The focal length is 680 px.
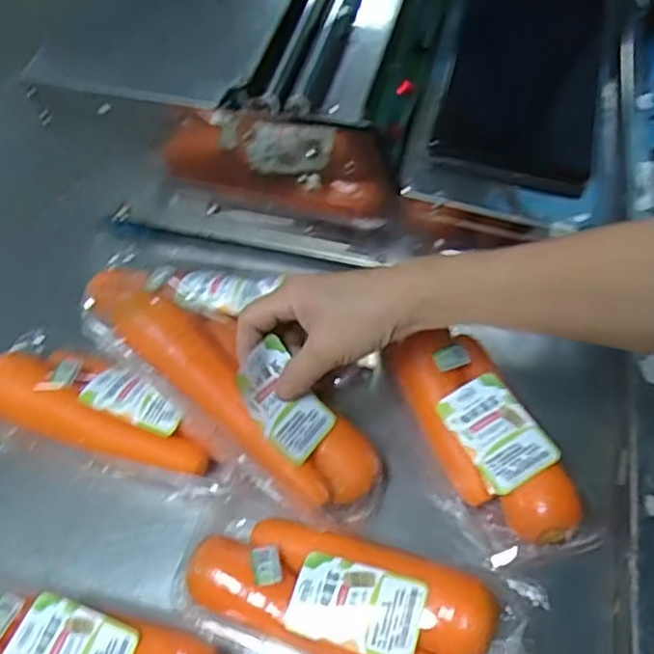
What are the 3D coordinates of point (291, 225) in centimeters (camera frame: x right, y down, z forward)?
(-3.0, -8.7, 57.9)

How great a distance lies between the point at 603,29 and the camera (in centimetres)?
78.6

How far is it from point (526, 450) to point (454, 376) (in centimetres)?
7.7

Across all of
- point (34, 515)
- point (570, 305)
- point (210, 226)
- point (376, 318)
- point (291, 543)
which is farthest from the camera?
point (210, 226)

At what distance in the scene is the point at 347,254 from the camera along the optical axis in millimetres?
591

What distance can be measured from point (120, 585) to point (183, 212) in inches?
12.96

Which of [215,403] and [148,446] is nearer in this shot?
[215,403]

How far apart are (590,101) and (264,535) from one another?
0.666m

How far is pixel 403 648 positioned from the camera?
15.86 inches

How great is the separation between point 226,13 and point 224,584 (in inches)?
17.69

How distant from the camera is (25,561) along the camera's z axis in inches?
19.37

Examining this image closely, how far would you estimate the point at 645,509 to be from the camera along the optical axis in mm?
449

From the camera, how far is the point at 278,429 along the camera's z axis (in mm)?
444

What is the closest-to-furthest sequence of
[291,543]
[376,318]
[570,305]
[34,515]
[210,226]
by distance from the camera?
[570,305] → [376,318] → [291,543] → [34,515] → [210,226]

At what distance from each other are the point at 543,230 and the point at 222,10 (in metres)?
0.325

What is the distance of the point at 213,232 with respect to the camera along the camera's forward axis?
0.620 m

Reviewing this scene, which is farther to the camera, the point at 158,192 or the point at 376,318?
the point at 158,192

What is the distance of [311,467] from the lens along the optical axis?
44.8 centimetres

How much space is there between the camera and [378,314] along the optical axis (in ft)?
1.321

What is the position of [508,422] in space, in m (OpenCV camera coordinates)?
(0.127, 0.067, 0.473)

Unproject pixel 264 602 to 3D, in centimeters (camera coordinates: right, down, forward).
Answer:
(-3.9, 17.4, 42.8)

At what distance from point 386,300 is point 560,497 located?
181mm

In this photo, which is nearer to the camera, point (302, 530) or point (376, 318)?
point (376, 318)
